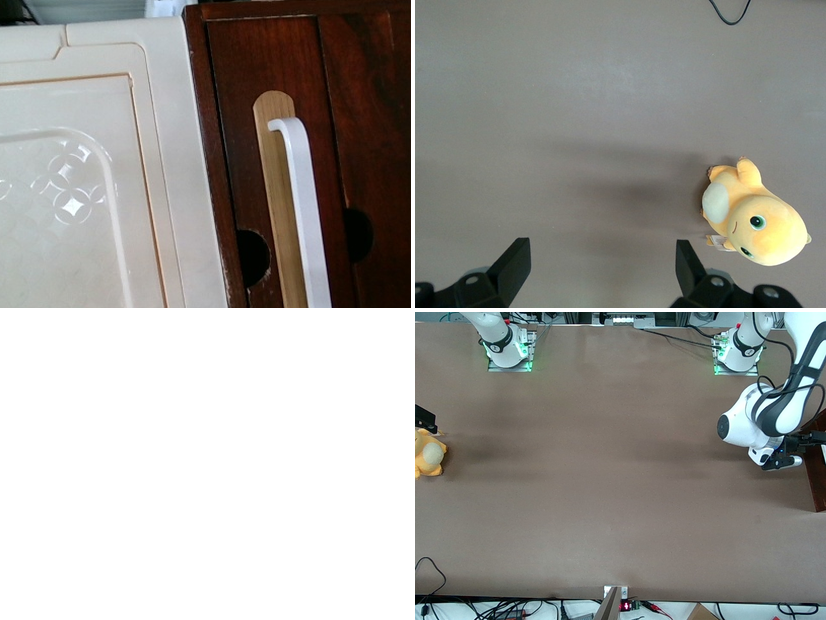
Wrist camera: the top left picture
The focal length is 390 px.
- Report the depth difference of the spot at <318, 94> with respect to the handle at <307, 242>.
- 3.9 centimeters
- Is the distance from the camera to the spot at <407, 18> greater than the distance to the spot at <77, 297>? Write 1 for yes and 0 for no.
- 1
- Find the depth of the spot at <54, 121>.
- 24.6 centimeters
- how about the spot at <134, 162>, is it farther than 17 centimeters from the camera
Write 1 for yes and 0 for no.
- 1
